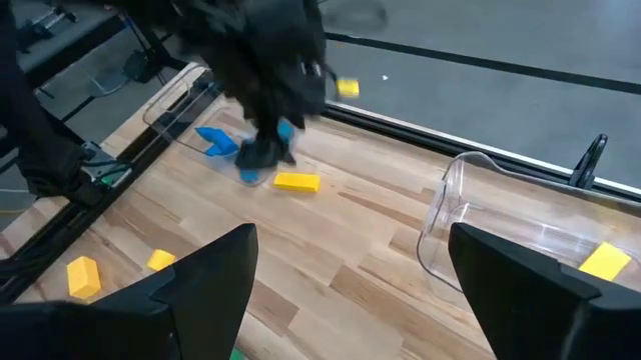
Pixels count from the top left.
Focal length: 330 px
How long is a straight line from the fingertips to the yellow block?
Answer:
41.8cm.
